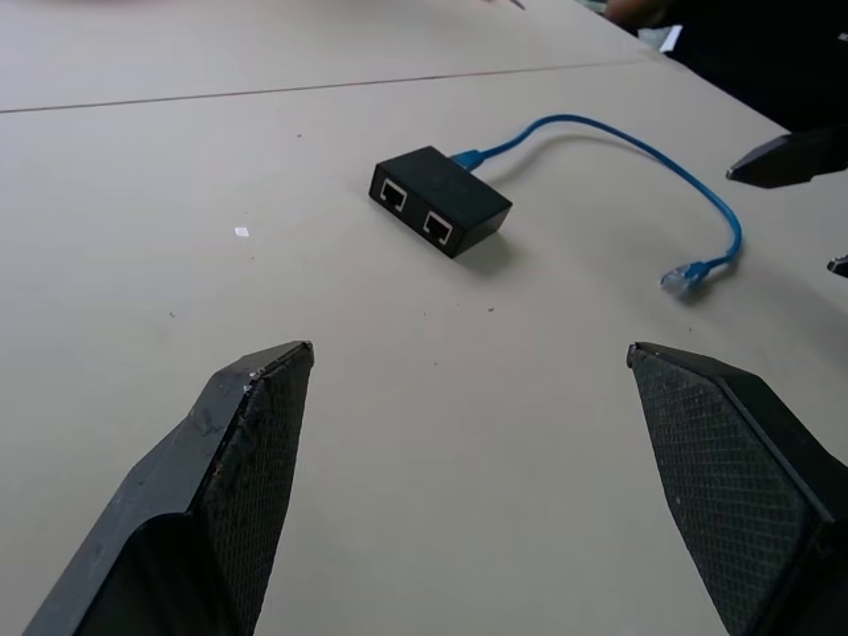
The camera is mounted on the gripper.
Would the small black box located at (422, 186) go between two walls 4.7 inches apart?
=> yes
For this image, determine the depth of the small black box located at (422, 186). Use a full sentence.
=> The distance from the camera to the small black box located at (422, 186) is 0.250 meters.
